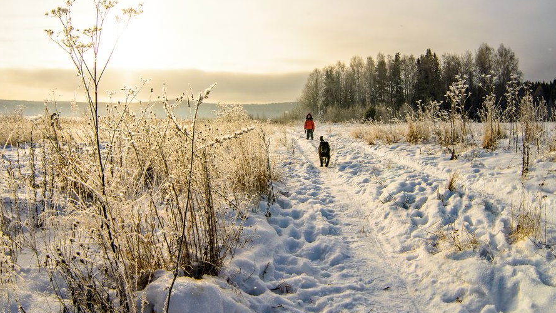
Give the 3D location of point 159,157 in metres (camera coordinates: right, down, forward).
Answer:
(-1.03, 0.01, 2.55)

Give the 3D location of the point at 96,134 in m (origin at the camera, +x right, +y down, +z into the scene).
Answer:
(-1.13, -0.13, 1.79)

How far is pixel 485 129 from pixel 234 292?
283 inches

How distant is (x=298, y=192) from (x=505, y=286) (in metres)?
3.30

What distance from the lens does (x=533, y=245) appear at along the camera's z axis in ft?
10.1

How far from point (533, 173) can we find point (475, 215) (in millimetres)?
1304

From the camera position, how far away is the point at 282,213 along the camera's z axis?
178 inches

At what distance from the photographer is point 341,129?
19.7m

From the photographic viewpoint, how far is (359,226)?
4169mm

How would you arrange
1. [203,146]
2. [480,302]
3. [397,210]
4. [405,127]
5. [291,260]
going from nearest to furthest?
[203,146]
[480,302]
[291,260]
[397,210]
[405,127]

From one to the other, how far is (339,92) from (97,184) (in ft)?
177

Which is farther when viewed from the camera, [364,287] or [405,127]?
[405,127]

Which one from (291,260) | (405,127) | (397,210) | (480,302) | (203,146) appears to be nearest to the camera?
(203,146)

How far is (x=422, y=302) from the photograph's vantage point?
2596mm

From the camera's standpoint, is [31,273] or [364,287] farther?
[364,287]

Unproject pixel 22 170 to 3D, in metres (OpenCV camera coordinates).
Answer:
(-4.02, 0.22, 4.42)

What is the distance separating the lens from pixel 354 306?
249cm

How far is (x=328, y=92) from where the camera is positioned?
52.4 metres

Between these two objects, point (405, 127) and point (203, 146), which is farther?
point (405, 127)

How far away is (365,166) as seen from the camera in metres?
7.28

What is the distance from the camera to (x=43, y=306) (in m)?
1.91

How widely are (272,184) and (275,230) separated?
1.69 metres

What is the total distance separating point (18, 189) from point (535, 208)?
5.86 metres
